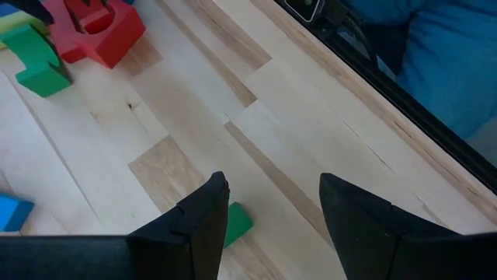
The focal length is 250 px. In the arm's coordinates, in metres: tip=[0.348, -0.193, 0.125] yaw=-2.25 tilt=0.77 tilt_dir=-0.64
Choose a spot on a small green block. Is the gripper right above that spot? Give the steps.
Small green block: at (235, 224)
Where the gripper would land: (268, 220)
Offset right in the picture: about -0.028 m
Offset up in the picture: about -0.005 m
Picture right, in the arm's axes = (cos(yaw), sin(yaw)) = (cos(-2.25), sin(-2.25)) = (-0.628, -0.778)
Picture up, in the arm's axes = (-sin(yaw), cos(yaw)) = (0.778, -0.628)
Move = offset right * picture right + offset up * picture up = -0.028 * (-0.628, -0.778) + (-0.005) * (0.778, -0.628) = (0.014, 0.025) m
Target = tip + move = (0.348, -0.193) + (0.014, 0.025) = (0.362, -0.168) m
Length of the move = sqrt(0.014^2 + 0.025^2) = 0.029 m
Lined up (within 0.02 m)? 0.029 >= 0.02, so no
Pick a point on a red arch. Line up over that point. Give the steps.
Red arch: at (102, 27)
Where the gripper would land: (268, 220)
Offset right in the picture: about -0.170 m
Offset up in the picture: about 0.192 m
Picture right, in the arm's axes = (cos(yaw), sin(yaw)) = (cos(-2.25), sin(-2.25)) = (-0.628, -0.778)
Picture up, in the arm's axes = (-sin(yaw), cos(yaw)) = (0.778, -0.628)
Move = offset right * picture right + offset up * picture up = -0.170 * (-0.628, -0.778) + 0.192 * (0.778, -0.628) = (0.256, 0.012) m
Target = tip + move = (0.348, -0.193) + (0.256, 0.012) = (0.604, -0.181) m
Length of the move = sqrt(0.256^2 + 0.012^2) = 0.256 m
Lined up already (within 0.02 m)? 0.256 >= 0.02, so no
